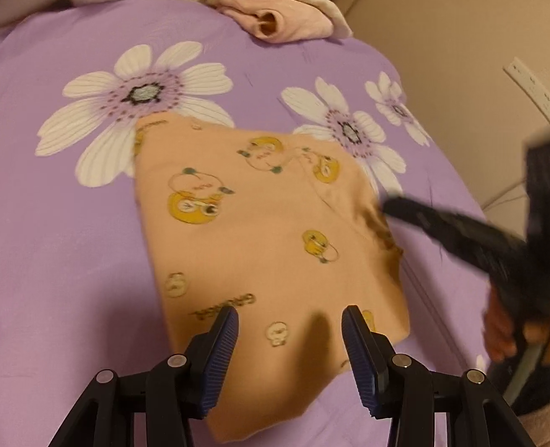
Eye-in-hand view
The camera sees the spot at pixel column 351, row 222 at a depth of 0.21 meters.
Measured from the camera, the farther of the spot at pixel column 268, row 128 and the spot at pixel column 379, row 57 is the spot at pixel column 379, row 57.
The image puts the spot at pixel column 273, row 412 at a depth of 0.11 meters.
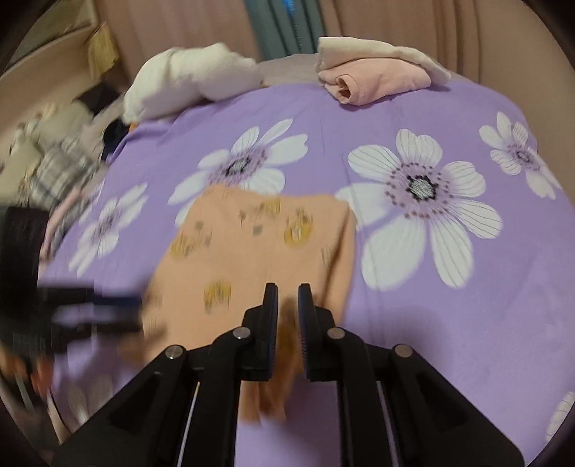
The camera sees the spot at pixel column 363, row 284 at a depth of 0.18 meters.
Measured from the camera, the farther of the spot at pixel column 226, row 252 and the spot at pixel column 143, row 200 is the spot at pixel column 143, row 200.
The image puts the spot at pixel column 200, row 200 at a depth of 0.27 meters.
